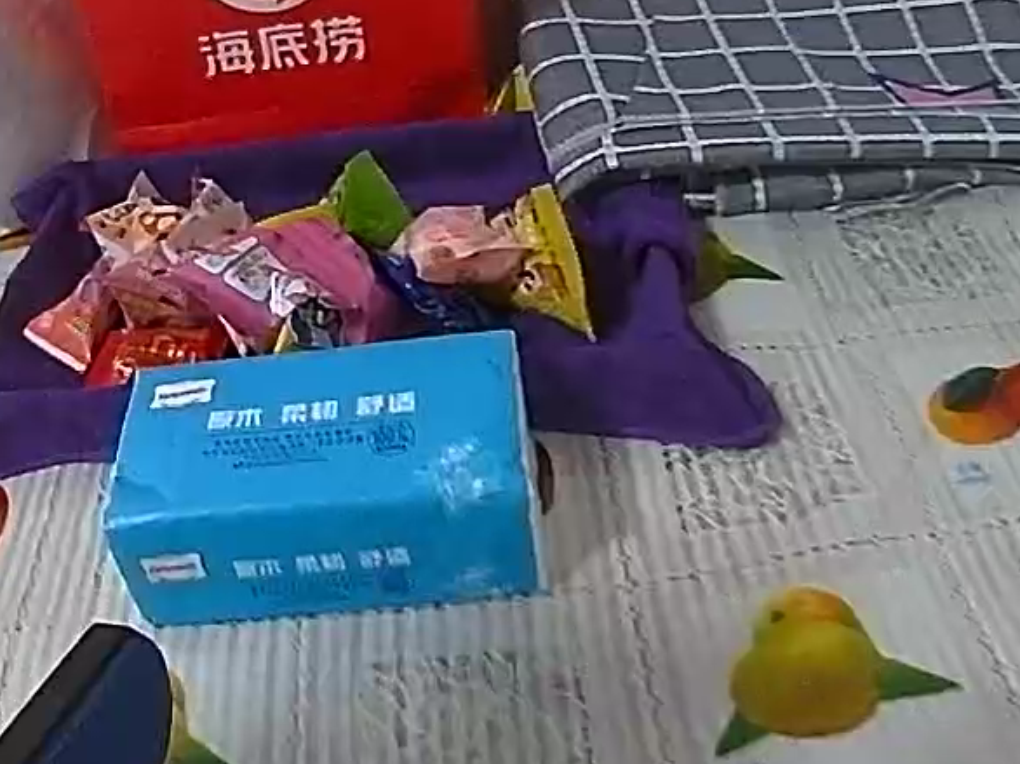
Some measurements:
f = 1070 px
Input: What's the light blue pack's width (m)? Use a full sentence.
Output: Side to side, the width of the light blue pack is about 0.100 m.
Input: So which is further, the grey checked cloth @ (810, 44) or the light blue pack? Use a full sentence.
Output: For the grey checked cloth @ (810, 44) versus the light blue pack, the deeper object is the grey checked cloth.
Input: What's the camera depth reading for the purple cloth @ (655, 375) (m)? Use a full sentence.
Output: The purple cloth @ (655, 375) lies at roughly 0.438 m from the camera.
